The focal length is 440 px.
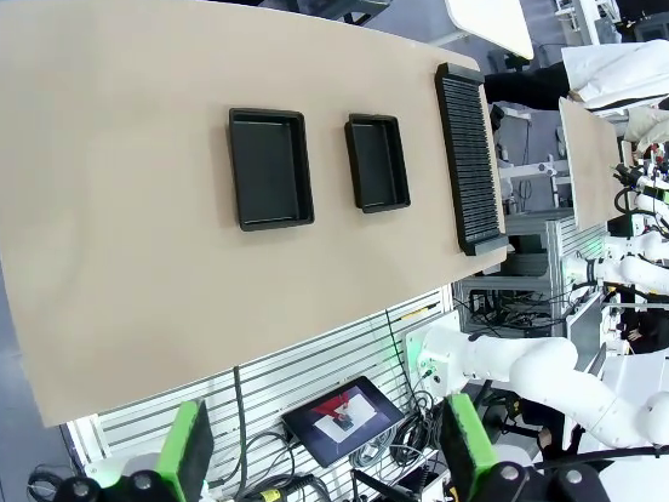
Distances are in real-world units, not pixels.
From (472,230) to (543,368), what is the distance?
37.2cm

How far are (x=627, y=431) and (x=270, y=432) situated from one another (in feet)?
2.510

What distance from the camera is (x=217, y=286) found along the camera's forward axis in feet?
2.135

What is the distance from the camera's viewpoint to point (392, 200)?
894mm

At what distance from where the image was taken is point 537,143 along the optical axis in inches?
132.06

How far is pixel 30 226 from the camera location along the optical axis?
456 mm

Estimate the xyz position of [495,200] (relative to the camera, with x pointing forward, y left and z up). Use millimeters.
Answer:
(1120, -431, 138)

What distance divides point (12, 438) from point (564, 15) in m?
6.252

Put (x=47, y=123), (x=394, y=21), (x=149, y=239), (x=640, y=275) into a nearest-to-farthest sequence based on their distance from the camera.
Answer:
(x=47, y=123) → (x=149, y=239) → (x=640, y=275) → (x=394, y=21)

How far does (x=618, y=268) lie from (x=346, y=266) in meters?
1.554

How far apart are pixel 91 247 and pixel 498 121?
2.961m

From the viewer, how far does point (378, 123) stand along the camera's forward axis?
2.845 feet

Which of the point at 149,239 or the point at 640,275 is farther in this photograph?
the point at 640,275

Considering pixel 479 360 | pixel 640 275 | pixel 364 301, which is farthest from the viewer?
pixel 640 275

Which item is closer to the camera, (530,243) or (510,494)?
(510,494)

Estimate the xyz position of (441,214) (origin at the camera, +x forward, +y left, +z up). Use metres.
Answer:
(1.077, -0.269, 0.094)

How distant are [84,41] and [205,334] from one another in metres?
0.473

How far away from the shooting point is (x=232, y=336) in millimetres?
665

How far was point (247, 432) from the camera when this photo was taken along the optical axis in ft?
2.612

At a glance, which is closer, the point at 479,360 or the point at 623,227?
the point at 479,360

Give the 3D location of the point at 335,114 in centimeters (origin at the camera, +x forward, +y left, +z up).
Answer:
(83.6, -0.2, 26.9)

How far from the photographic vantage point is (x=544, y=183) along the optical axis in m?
3.398

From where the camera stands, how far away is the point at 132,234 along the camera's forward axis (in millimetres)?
558
